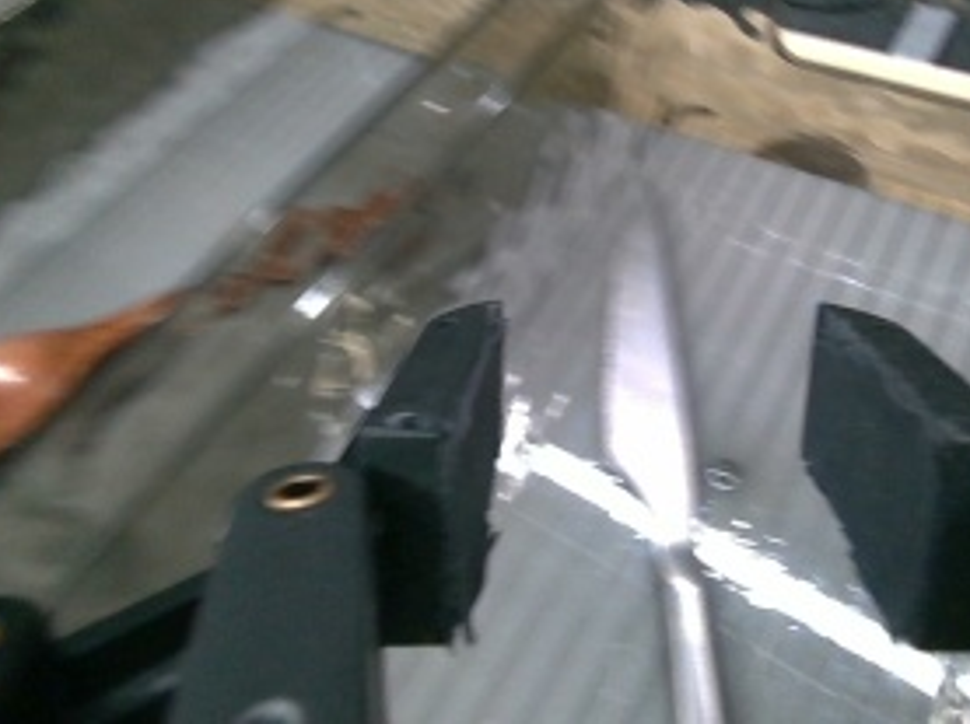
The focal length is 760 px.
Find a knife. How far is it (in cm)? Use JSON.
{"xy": [646, 393], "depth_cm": 21.2}
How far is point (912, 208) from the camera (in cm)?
24.5
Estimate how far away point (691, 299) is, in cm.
23.4
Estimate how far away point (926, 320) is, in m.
0.22
